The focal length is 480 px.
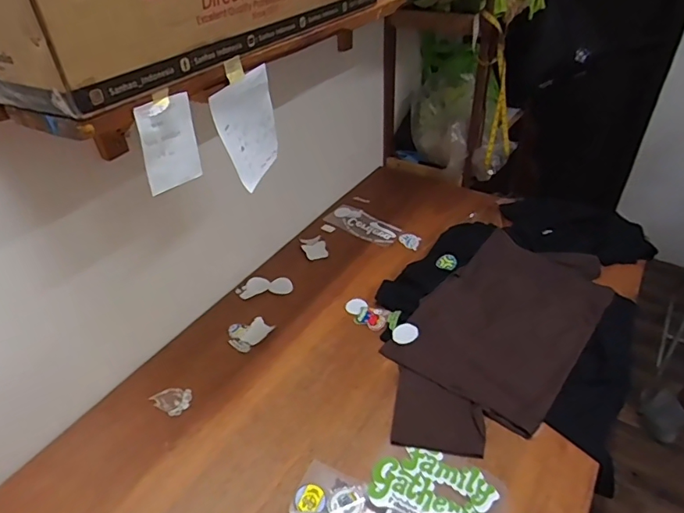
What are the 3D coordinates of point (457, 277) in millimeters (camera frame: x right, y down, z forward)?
(296, 54, 1245)

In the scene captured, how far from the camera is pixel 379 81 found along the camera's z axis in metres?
1.648

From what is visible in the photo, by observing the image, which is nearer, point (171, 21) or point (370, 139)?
point (171, 21)

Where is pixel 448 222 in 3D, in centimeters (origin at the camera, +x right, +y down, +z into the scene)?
(31.7, -10.0, 144.5)

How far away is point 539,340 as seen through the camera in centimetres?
107.1

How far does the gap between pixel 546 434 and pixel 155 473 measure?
2.416 ft

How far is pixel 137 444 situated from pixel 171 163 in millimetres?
623

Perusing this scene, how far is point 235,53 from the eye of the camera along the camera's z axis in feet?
2.065

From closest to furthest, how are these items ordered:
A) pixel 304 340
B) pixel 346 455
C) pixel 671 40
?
pixel 346 455 → pixel 304 340 → pixel 671 40

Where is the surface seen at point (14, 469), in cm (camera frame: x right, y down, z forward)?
(-63.6, 41.4, 93.0)

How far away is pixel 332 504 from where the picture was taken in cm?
82.8

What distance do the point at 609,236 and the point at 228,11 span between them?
1.196 metres

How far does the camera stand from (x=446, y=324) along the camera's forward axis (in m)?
1.117

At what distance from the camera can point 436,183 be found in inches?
64.94

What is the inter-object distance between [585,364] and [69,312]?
1.156 meters

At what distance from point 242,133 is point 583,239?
3.585 feet

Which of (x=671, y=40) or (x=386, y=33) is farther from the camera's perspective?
(x=671, y=40)

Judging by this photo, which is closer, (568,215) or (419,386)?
(419,386)

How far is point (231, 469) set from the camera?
0.877m

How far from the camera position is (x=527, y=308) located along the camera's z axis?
3.755 ft

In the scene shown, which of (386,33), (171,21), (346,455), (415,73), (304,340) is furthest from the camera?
(415,73)

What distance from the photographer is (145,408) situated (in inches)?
39.41

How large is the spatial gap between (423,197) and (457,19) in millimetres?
529
